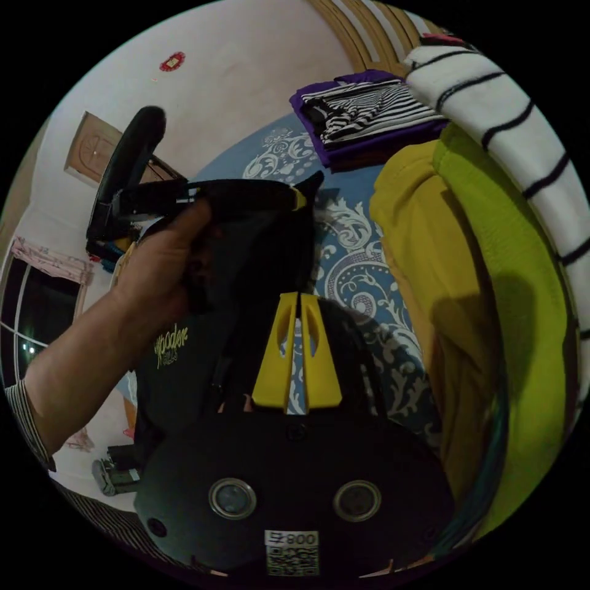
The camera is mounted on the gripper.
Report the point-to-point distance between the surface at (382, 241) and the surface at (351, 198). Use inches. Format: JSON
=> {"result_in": 3.8}
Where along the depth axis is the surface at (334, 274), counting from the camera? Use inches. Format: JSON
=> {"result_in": 8.5}
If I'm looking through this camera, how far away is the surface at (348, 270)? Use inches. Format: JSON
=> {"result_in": 8.2}
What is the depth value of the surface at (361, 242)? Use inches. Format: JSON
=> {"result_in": 8.2}
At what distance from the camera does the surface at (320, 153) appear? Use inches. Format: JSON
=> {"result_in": 9.4}
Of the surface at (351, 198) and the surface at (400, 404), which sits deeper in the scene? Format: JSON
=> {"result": "surface at (351, 198)"}
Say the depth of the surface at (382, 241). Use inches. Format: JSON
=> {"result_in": 7.3}
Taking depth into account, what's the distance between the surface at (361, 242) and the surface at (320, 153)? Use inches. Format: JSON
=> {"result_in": 7.5}
